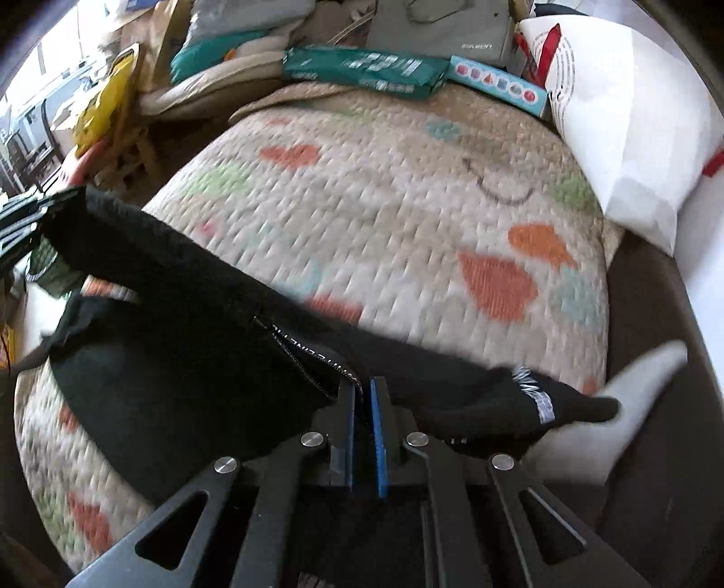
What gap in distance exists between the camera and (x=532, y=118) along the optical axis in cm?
34.1

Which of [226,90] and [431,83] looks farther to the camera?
[226,90]

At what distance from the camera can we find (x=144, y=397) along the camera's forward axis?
11.7 centimetres

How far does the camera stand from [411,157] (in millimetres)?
347

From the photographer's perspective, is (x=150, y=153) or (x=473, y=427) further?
(x=150, y=153)

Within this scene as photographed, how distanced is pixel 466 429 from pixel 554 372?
18.1 cm

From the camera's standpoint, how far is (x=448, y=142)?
380 millimetres

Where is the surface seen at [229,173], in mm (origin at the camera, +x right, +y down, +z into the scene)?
(-178, -192, 322)

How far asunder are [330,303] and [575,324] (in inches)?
10.68

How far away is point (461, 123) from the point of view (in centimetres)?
37.5

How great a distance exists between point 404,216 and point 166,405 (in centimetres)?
28.0

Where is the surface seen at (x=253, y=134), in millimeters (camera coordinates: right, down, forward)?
(-172, -292, 368)

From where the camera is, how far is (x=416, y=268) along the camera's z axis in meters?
0.269

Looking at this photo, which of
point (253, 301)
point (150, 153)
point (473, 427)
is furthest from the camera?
point (150, 153)

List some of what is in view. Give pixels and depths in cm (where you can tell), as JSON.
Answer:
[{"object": "bedspread", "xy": [407, 190], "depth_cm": 31.5}, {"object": "zipper", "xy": [299, 358], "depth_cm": 13.3}, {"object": "pants", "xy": [190, 362], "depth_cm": 13.4}, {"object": "white sock", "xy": [625, 398]}]

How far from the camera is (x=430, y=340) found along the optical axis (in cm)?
23.8

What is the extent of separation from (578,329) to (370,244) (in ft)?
0.835

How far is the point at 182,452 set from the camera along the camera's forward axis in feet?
0.351
